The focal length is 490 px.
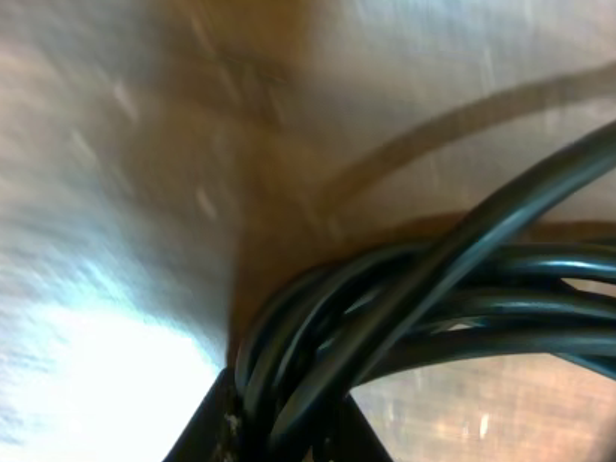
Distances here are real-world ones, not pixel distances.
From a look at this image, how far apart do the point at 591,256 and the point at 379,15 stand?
0.175 ft

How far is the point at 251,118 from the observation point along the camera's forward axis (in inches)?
2.93

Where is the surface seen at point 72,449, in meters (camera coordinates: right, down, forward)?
(-0.052, 0.048, 0.105)

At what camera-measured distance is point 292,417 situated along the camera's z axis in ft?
0.258

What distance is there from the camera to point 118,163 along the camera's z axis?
0.076 meters

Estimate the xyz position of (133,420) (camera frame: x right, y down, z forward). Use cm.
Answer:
(-3.7, 4.0, 10.2)

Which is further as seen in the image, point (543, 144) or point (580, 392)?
point (580, 392)

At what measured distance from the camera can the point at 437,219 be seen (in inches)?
3.35

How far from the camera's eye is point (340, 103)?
0.075m

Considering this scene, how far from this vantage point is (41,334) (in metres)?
0.090

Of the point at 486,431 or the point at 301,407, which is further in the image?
the point at 486,431

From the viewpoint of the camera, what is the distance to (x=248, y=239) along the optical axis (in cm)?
8.4

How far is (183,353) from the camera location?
0.310 ft

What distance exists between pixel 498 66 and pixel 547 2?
11mm

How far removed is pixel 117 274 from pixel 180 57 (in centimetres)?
4.0
